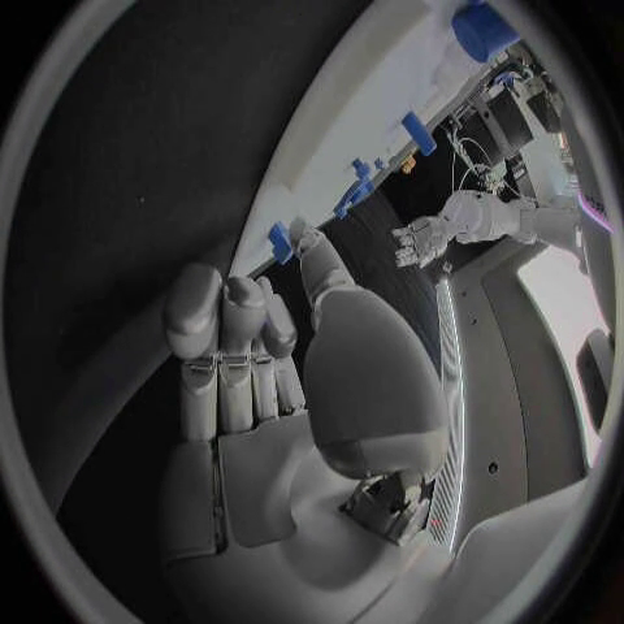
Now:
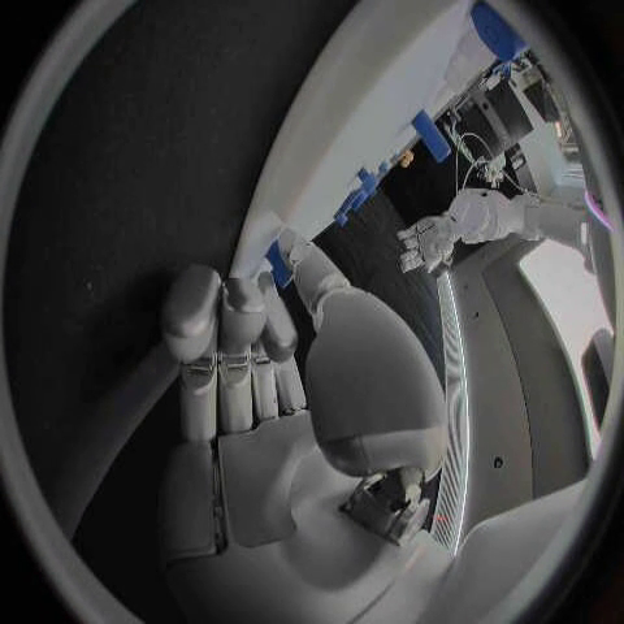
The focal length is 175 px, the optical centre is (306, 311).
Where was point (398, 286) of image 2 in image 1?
[398, 289]
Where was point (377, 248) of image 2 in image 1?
[377, 251]
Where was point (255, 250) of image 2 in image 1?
[265, 221]
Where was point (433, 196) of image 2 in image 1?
[431, 200]
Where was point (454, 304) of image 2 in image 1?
[452, 311]
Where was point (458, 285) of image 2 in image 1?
[456, 292]
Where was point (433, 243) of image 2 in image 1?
[427, 242]
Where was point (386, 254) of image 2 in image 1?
[385, 257]
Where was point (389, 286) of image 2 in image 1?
[387, 288]
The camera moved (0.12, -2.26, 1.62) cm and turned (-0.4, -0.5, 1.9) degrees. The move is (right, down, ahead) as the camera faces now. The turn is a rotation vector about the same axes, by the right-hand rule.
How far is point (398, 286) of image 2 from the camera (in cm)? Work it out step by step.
Match in image 1: (398, 289)
Lens distortion: too large to triangulate
Estimated depth ≈ 145.2 cm
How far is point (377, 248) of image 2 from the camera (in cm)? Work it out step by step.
Match in image 1: (377, 251)
Lens distortion: too large to triangulate
Estimated depth ≈ 142.7 cm
